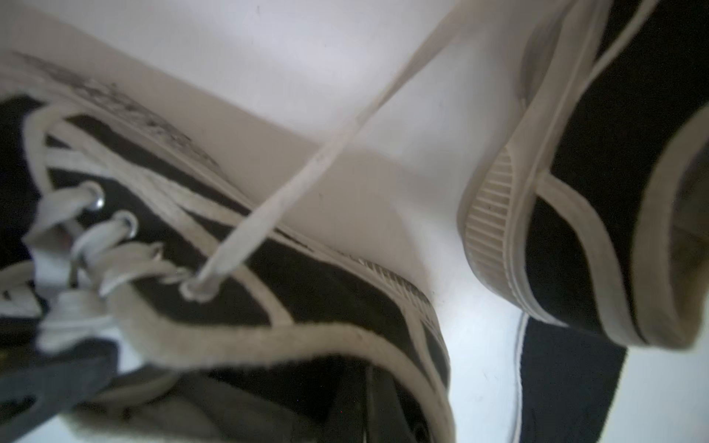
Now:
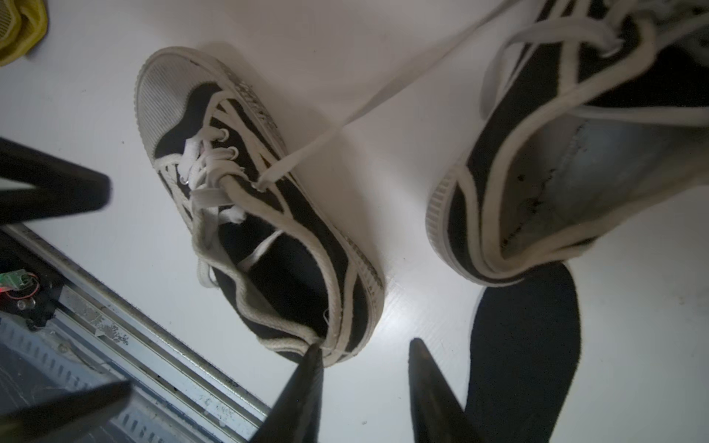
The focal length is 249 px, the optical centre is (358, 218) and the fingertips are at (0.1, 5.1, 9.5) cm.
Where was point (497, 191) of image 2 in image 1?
[661, 228]
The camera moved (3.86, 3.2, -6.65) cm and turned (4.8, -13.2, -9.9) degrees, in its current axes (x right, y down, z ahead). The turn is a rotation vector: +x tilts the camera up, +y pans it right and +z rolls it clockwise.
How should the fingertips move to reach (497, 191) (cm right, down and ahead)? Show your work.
In image 1: (661, 228)
Lens distortion: small
Corrected for the turn = (661, 228) rotated by (-4.8, 13.2, 9.9) degrees = (861, 341)
Parallax in x = 861 - 497 = 364 px
Pixels from centre = 861 - 358 = 503 px
Depth = (focal length · move right - pixels from centre · move ahead) / parallax = (249 · 3.86 - 503 · (-6.65)) / 364 = (961.14 - (-3344.95)) / 364 = 4306.09 / 364 = 11.8 cm
Right of the camera = (x - centre x) · depth / focal length = (497 - 358) · 11.8 / 249 = 6.6 cm
Down from the camera = (y - centre y) · depth / focal length = (191 - 218) · 11.8 / 249 = -1.3 cm
From the fingertips = (right, down, depth) - fingertips = (6.6, -1.3, 11.8) - (0.1, 5.1, 9.5) = (6.5, -6.4, 2.3) cm
If I closed now, would that point be between the fingertips? no
